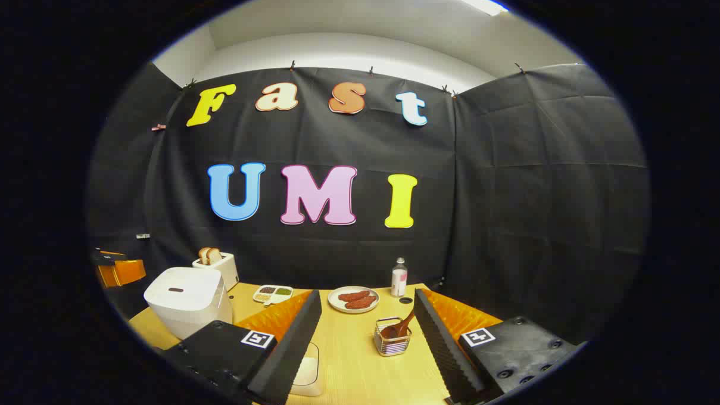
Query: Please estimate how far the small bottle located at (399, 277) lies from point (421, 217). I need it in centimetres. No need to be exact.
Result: around 46 cm
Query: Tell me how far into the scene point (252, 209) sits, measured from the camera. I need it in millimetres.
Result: around 797 mm
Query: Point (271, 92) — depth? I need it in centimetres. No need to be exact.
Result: around 81 cm
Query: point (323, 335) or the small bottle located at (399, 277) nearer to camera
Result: point (323, 335)
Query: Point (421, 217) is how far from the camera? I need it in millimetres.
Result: around 1035 mm
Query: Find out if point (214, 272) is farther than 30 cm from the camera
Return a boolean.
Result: true
